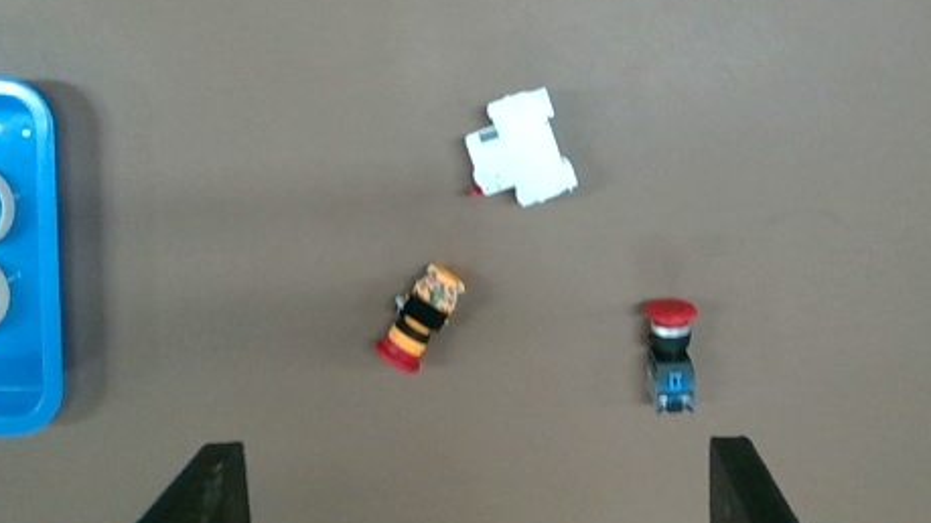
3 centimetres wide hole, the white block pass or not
No.
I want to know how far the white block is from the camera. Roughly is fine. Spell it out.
Fifty-six centimetres.
